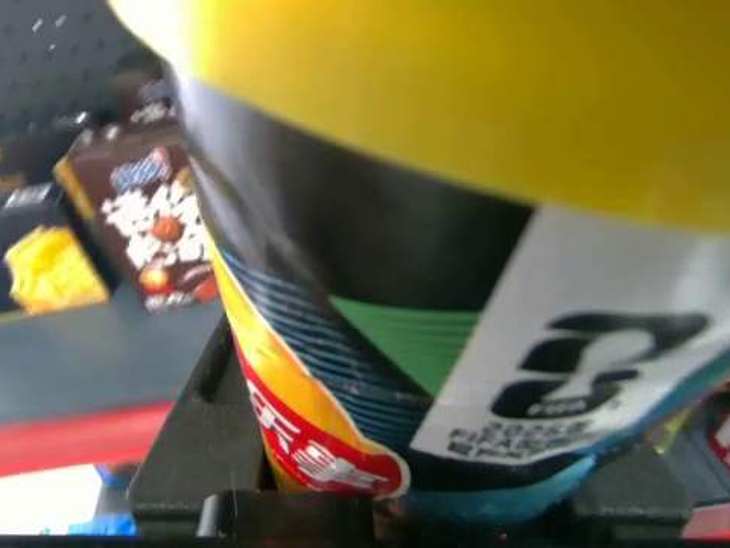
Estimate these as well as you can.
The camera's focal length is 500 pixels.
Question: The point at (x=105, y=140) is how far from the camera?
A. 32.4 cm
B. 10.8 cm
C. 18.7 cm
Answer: A. 32.4 cm

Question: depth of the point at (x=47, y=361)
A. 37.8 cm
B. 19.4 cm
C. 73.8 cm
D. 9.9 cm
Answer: A. 37.8 cm

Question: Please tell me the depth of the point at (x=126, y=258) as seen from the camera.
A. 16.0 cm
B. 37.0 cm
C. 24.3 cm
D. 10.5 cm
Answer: B. 37.0 cm

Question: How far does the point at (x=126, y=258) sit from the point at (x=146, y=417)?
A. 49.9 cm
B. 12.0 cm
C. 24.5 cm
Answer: B. 12.0 cm

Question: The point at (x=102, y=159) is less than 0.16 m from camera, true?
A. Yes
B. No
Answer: B. No

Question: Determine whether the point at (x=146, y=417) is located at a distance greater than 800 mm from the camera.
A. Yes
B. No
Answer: B. No

